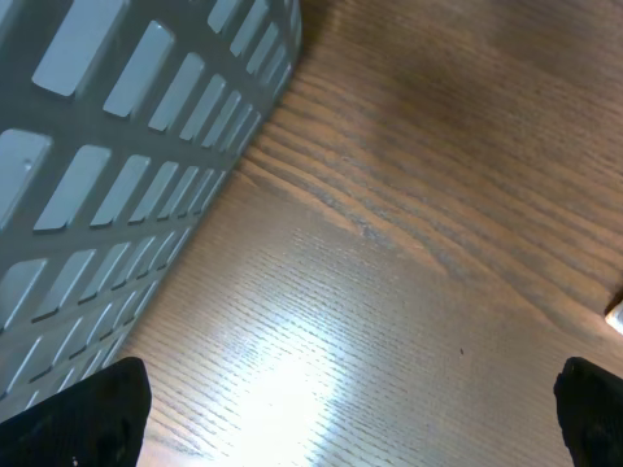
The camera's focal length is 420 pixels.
Q: The grey slatted basket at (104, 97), left or right of the fingertips, and how much? Round it.
A: 3 in to the left
Q: Would a 1 in advance of the TCP along its approach vector fall short of the grey slatted basket?
A: yes
Q: What's the vertical misalignment between the gripper heading and the grey slatted basket, seen in the wrist cam? Round it.
A: 2 in up
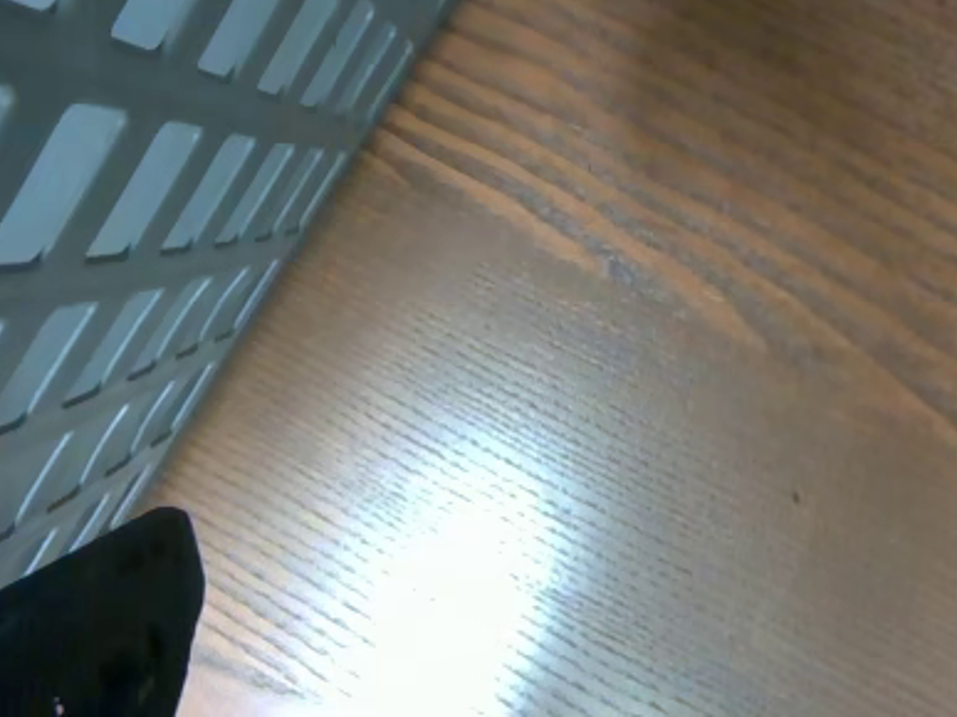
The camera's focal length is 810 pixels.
Q: The grey slatted basket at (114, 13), left or right of the fingertips, and how much? Round it.
A: 3 in to the left
Q: Would a 1.5 in advance of the TCP along its approach vector fall short of the grey slatted basket?
A: yes
Q: What's the vertical misalignment between the gripper heading and the grey slatted basket, seen in the wrist cam? Round it.
A: 2 in up
